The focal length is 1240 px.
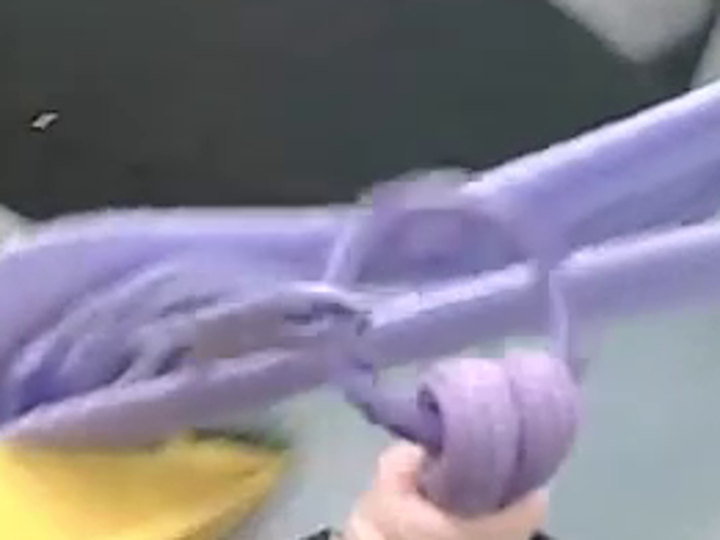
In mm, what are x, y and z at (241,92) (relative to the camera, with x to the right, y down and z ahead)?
(-39, -59, 430)

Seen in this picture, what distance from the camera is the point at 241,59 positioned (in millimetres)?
441

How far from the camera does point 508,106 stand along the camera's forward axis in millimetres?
457

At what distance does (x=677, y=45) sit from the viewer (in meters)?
0.589

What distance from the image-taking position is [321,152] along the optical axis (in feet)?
1.377

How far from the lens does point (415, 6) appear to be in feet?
1.584

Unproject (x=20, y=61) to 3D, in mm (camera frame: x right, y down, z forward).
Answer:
(-106, -65, 418)

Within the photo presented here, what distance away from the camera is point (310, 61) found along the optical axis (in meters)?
0.448

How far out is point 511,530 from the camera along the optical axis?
4.51 inches

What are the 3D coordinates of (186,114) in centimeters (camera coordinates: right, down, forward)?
(-5.5, -5.0, 41.8)

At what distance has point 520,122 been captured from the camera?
0.452 meters

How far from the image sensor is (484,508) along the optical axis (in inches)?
4.40

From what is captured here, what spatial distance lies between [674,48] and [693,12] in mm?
21
